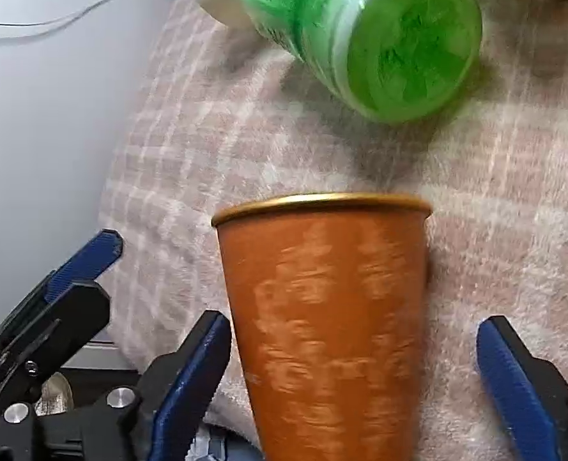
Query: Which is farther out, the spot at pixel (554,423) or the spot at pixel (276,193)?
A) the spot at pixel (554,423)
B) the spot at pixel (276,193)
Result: B
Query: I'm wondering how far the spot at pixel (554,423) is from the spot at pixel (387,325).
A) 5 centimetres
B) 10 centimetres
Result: A
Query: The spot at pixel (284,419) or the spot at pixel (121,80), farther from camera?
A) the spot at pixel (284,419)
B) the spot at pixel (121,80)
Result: B
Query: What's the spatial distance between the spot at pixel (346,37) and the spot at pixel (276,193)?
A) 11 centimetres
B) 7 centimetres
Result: A
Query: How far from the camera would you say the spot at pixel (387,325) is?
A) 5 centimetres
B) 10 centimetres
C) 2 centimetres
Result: B
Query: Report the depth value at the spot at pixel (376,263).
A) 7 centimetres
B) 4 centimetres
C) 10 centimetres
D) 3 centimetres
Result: C
